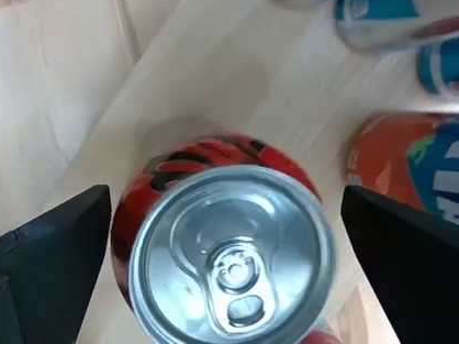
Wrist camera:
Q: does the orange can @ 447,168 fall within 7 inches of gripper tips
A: yes
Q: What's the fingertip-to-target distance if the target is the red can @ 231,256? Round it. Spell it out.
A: one inch
